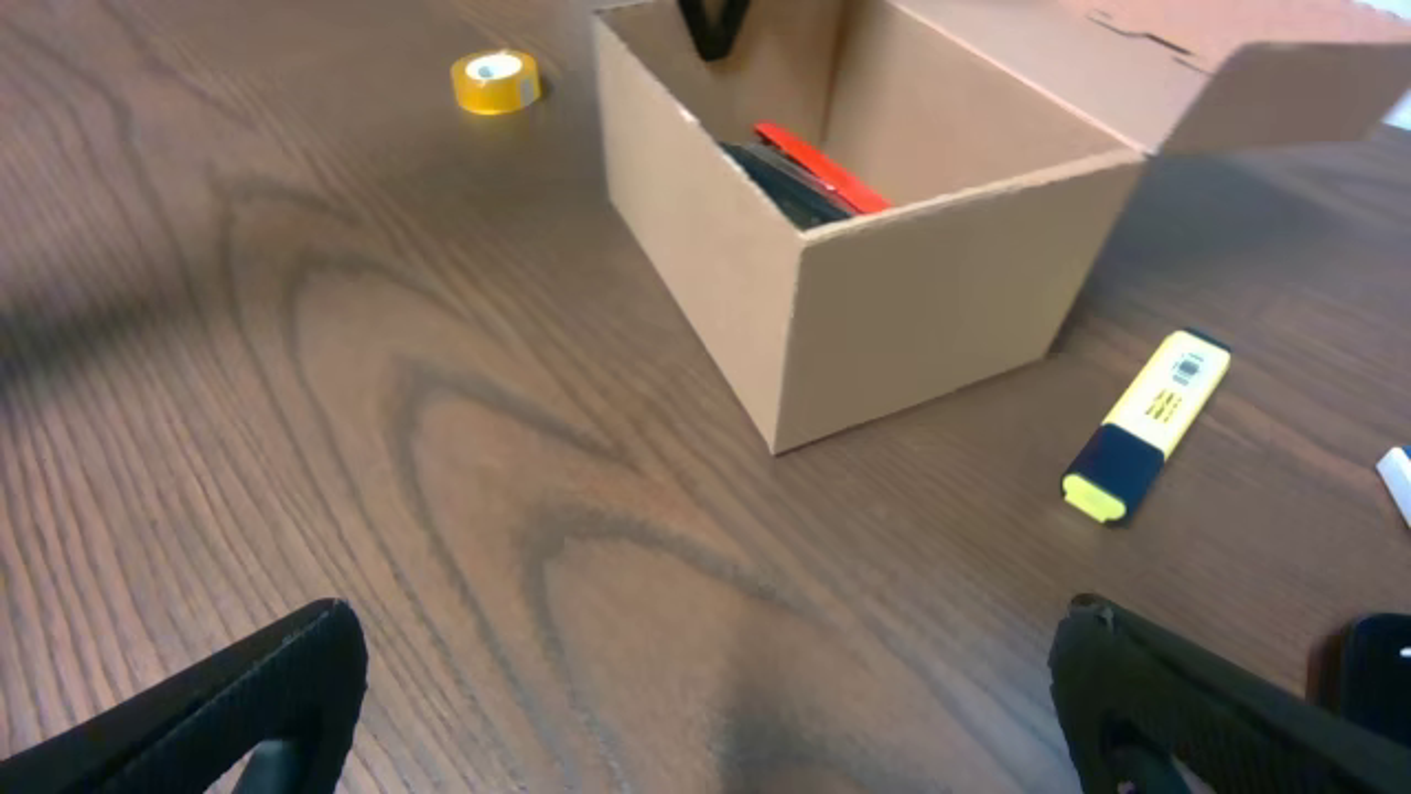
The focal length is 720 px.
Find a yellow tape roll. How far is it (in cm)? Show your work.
Location: (492, 76)
Edges: (455, 88), (538, 76)
Size in the image = √((538 - 455)² + (88 - 76)²) = 84 px
True size ≈ 5.3 cm
Distance = focal length · true size / size in the image = 720 · 5.3 / 84 = 45.4 cm
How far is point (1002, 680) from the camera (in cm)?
21.9
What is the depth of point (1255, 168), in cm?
42.3
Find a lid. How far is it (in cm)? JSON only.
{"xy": [1251, 100], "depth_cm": 25.3}
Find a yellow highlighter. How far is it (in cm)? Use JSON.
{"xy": [1114, 470], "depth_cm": 25.4}
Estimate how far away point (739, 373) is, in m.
0.285
